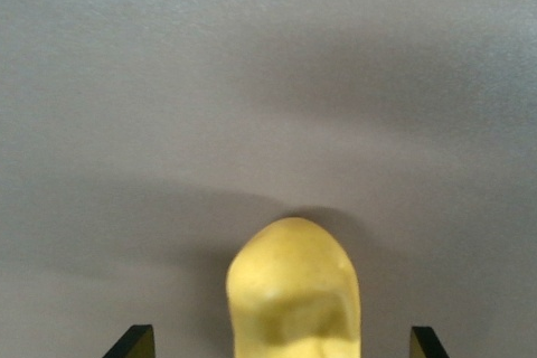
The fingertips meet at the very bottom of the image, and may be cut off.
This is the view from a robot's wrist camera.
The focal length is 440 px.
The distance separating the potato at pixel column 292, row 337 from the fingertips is 2.9 centimeters.
